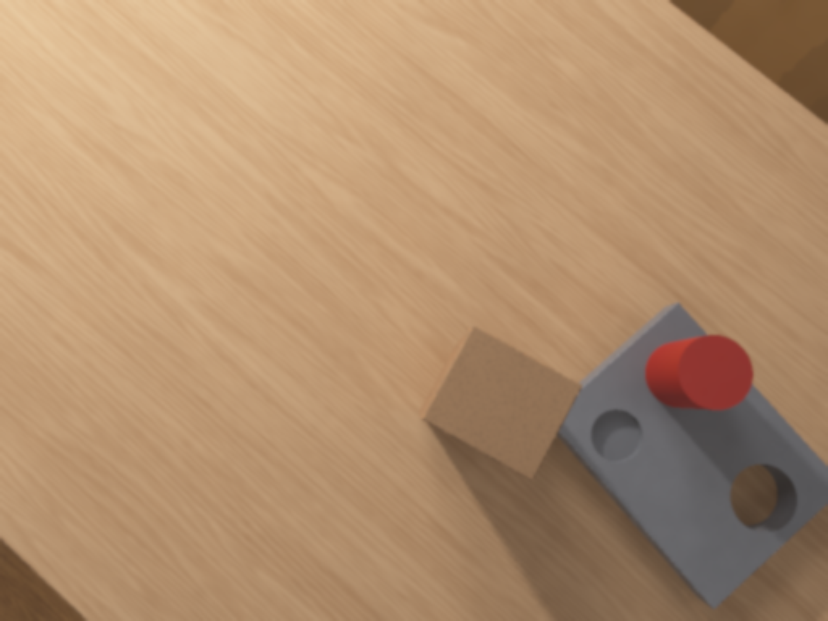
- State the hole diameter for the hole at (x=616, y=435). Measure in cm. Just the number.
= 3.4
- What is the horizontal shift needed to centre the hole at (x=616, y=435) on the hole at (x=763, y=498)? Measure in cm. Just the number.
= 10.1
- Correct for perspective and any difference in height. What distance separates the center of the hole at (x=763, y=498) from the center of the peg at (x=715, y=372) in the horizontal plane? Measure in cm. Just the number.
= 9.4
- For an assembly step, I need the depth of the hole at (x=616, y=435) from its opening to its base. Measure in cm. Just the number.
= 0.7
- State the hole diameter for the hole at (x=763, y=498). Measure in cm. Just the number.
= 4.3
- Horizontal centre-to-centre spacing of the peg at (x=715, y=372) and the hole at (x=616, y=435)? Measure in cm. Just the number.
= 5.7
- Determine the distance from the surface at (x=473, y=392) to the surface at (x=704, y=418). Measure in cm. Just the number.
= 20.8
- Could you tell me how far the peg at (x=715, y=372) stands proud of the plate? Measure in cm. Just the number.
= 5.9
